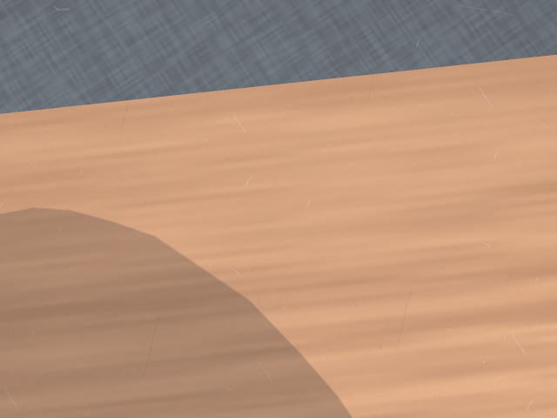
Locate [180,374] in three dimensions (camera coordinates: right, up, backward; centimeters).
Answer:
(-2.0, -3.5, -28.3)

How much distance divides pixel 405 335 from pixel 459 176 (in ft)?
0.118

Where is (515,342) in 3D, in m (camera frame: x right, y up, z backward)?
(0.050, -0.028, -0.284)

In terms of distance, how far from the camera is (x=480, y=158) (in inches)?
11.41

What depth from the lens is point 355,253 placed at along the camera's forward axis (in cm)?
28.7

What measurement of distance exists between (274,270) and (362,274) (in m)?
0.019

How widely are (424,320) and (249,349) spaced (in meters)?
0.037

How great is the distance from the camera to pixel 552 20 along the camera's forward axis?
632 millimetres

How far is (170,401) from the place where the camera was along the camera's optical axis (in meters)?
0.283

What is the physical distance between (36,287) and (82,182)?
2.4cm

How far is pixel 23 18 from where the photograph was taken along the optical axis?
0.635m

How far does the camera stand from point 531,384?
282mm

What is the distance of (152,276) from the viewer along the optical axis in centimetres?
28.7

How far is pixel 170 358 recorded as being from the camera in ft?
0.932

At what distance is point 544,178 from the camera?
0.948 ft

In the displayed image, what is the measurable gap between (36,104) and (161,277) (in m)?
0.359

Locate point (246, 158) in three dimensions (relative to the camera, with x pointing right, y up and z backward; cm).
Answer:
(-0.7, 1.1, -29.0)

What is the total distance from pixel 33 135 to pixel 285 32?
352 mm
